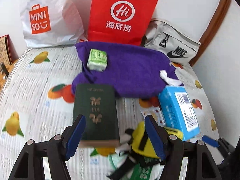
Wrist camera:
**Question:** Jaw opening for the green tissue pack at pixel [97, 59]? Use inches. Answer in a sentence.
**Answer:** The width of the green tissue pack at pixel [97, 59] is 2.2 in.

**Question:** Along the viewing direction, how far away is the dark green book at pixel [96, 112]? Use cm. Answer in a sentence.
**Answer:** Along the camera's viewing axis, the dark green book at pixel [96, 112] is 17.3 cm out.

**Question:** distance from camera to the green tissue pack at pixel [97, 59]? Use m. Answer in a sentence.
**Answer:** In camera coordinates, the green tissue pack at pixel [97, 59] has a depth of 0.289 m.

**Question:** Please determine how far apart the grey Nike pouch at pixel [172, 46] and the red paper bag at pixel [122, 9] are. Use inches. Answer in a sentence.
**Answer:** The direct distance between the grey Nike pouch at pixel [172, 46] and the red paper bag at pixel [122, 9] works out to 11.0 in.

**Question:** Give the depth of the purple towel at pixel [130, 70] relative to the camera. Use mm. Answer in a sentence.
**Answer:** The purple towel at pixel [130, 70] is at a depth of 342 mm.

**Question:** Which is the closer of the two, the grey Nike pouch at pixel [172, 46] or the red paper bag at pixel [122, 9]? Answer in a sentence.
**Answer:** Of the grey Nike pouch at pixel [172, 46] and the red paper bag at pixel [122, 9], the shallower in depth is the red paper bag.

